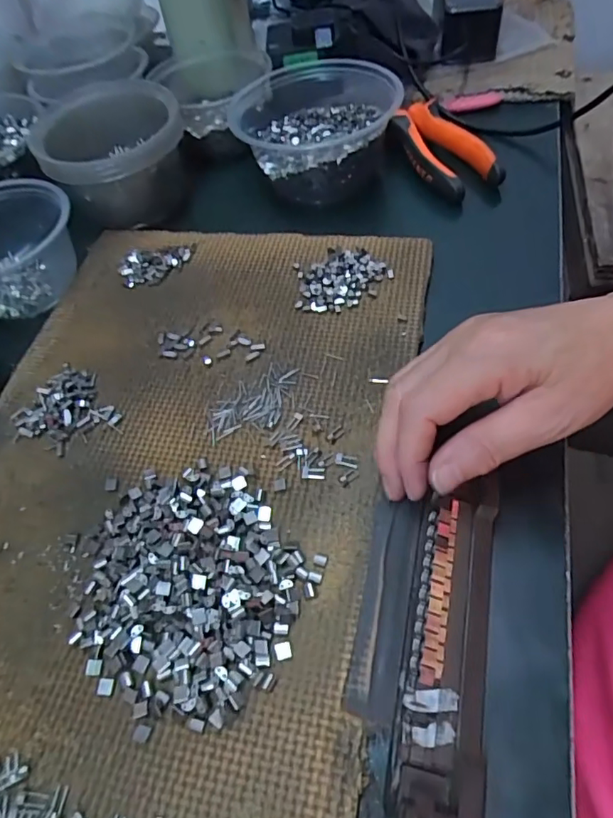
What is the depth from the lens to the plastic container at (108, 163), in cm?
44.4
